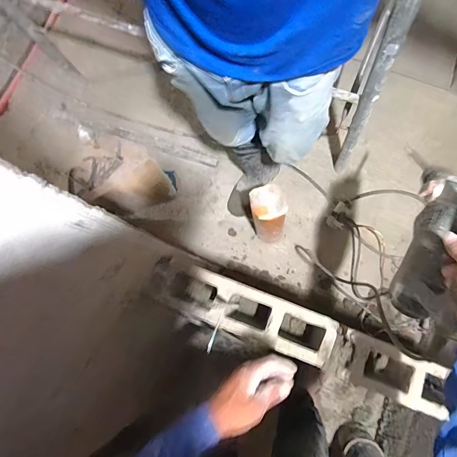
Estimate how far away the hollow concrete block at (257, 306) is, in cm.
76.7
